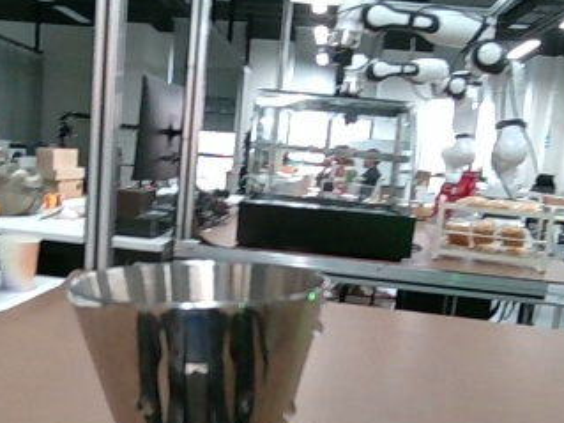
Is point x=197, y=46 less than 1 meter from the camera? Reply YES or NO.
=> NO
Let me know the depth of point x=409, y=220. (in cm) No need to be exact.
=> Roughly 190 centimeters from the viewpoint.
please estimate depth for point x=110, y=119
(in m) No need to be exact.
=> Its depth is about 1.22 meters.
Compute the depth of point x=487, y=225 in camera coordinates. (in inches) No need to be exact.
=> About 82 inches.
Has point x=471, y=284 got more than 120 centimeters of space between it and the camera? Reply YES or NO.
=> YES
